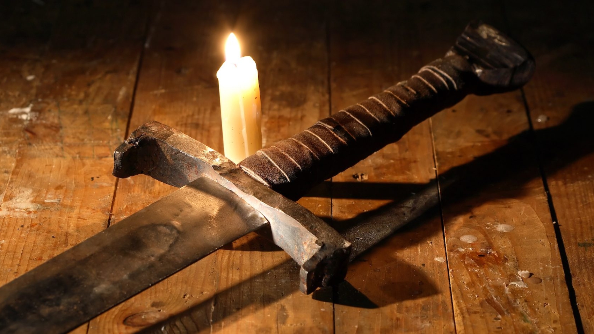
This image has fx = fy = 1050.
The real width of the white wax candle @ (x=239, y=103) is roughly 2.2 centimeters.
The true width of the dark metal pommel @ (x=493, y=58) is 5.0 centimeters.
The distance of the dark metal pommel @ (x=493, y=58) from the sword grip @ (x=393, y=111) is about 8.8 centimeters.
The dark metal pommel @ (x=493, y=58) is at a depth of 66.0 centimeters.
